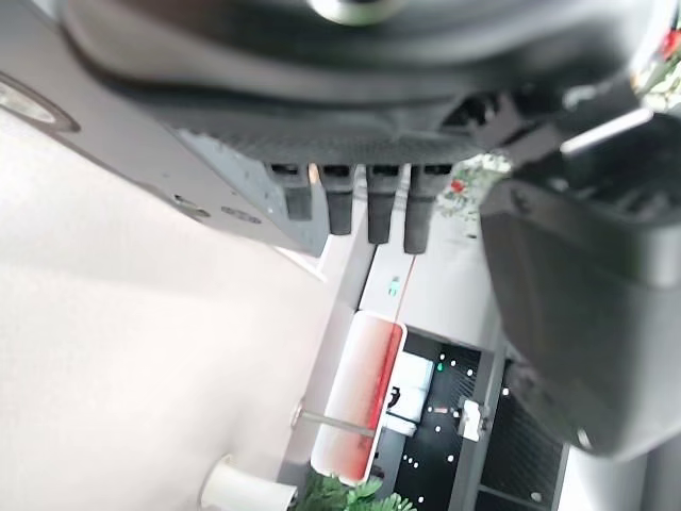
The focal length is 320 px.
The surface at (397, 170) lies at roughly 132 millimeters from the camera.
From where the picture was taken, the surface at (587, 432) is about 75 millimeters away.
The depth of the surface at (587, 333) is 63 millimeters.
